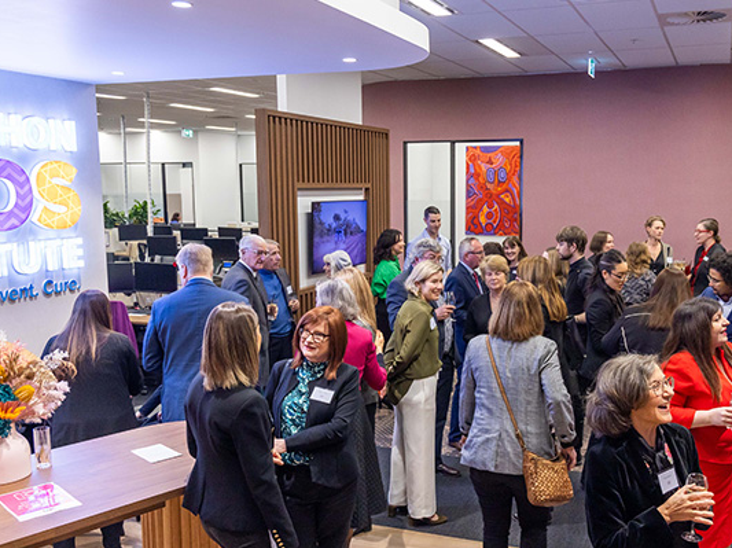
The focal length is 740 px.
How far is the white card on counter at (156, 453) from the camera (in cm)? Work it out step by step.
Edge pixels: (131, 451), (181, 454)
True size ≈ 21.7 cm
Size in pixels = sqrt((181 - 131)^2 + (454 - 451)^2) = 50 px
Distance = focal length * true size / size in pixels = 740 * 21.7 / 50 = 321.2 cm
